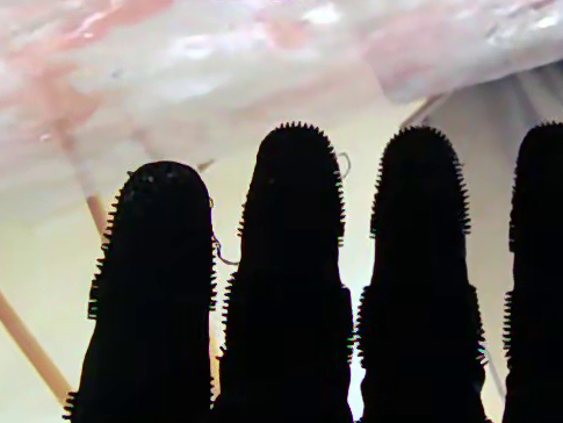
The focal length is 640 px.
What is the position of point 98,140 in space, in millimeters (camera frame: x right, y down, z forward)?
(-103, -43, 402)

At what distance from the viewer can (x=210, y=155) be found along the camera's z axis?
1.838 ft

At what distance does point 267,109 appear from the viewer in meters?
0.476

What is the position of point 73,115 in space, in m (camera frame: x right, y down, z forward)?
(-0.100, -0.049, 0.346)

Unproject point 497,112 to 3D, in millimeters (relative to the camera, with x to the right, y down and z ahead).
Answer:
(252, -115, 705)

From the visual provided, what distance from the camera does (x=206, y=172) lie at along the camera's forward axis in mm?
607

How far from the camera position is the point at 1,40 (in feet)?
0.796

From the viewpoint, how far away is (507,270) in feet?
2.257

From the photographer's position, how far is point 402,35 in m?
0.403

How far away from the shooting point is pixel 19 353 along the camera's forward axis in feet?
1.763

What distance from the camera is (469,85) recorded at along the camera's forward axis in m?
0.696

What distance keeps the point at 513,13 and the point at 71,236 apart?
393 mm

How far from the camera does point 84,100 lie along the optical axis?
328 mm
